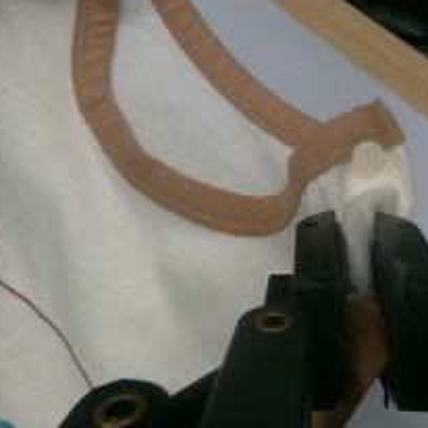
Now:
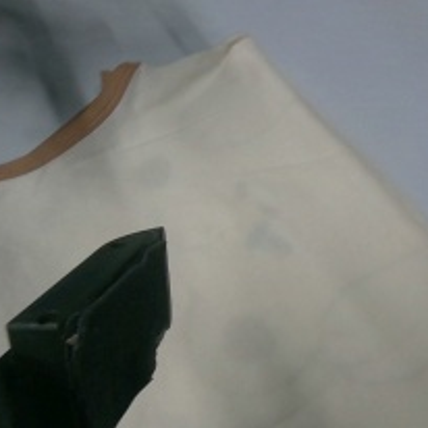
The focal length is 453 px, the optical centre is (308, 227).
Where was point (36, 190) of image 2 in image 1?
out of view
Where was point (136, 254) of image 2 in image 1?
on the gripper
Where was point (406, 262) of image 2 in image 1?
out of view
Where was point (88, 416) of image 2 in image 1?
on the gripper
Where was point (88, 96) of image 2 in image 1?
out of view
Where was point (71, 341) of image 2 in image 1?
on the gripper
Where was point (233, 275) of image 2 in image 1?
out of view
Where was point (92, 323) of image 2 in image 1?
on the gripper
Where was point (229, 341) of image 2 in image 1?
out of view
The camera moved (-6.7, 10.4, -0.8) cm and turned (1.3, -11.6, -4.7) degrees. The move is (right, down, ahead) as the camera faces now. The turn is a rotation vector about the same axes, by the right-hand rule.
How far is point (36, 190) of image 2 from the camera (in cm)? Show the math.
Match in image 1: out of view, so can't triangulate
Estimated depth ~ 24.2 cm
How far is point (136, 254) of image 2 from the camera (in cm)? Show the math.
Match in image 1: it moves with the camera, so can't triangulate
Estimated depth ~ 8.2 cm
